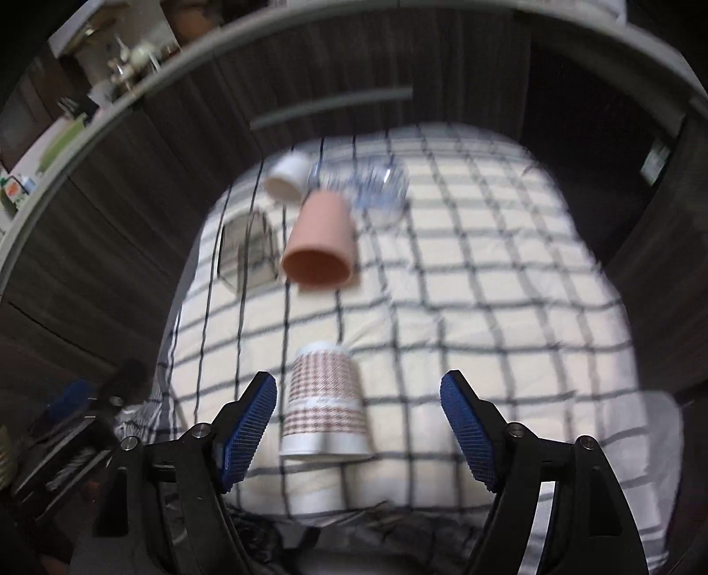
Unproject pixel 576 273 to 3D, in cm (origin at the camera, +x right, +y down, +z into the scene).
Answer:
(26.5, -3.8, 25.2)

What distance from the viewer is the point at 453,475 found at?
0.637 feet

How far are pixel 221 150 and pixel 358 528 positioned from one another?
3.975 feet

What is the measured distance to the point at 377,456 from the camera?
216mm

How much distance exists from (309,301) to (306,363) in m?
0.11

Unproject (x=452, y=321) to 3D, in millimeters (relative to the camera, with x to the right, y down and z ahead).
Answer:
(95, 17, 262)

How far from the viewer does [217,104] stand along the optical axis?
685 millimetres

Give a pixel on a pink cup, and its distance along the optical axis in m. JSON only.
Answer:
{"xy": [321, 243], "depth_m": 0.251}

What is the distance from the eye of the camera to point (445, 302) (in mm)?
274

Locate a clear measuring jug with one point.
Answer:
(367, 186)

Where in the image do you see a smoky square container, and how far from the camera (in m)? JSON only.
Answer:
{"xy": [248, 248], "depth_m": 0.333}

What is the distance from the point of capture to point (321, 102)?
737mm

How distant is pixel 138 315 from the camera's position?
2.391 feet

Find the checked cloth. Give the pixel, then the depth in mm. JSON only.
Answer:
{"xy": [487, 310], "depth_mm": 260}

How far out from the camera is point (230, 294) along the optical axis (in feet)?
1.10

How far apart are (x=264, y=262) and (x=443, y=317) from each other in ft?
0.76

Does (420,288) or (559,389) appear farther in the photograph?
(420,288)

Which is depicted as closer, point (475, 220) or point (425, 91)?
point (475, 220)

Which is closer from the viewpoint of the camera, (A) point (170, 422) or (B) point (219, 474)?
(B) point (219, 474)

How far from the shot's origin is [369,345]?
268mm

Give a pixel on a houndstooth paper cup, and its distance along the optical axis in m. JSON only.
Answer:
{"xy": [325, 400], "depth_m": 0.189}

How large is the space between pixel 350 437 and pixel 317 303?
164 mm

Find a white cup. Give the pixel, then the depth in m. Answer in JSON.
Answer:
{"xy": [288, 177], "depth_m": 0.336}
